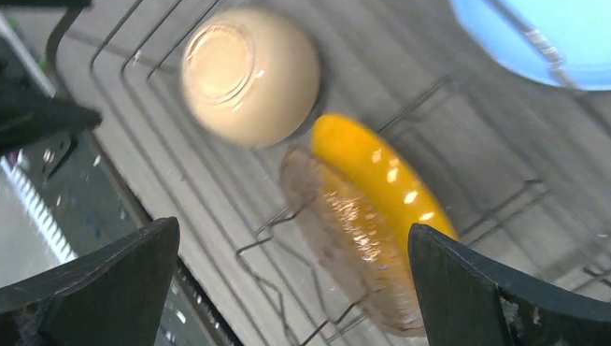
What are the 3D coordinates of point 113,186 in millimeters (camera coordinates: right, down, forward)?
(-211, 15, 438)

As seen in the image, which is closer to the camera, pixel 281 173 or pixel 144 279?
pixel 144 279

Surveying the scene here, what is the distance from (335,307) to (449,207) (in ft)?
0.423

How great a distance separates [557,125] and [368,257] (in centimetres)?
18.2

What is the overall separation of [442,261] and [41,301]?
3.79 inches

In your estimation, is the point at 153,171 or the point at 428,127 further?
the point at 153,171

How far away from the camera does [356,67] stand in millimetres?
346

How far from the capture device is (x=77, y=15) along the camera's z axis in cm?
46.1

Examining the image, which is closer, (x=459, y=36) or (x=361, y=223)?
(x=361, y=223)

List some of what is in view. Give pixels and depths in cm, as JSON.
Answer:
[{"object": "yellow plate", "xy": [380, 165], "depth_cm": 24.0}]

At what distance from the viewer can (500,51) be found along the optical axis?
0.289 meters

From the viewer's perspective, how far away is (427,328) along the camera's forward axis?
12.6cm

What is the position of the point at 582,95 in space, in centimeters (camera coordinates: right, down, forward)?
(19.6, -5.4, 28.8)

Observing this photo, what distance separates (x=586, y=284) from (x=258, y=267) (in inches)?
10.24

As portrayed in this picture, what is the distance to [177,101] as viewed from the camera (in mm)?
411

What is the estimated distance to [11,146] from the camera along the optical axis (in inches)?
8.94

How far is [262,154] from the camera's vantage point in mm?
376

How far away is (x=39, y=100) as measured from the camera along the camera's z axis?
0.700ft
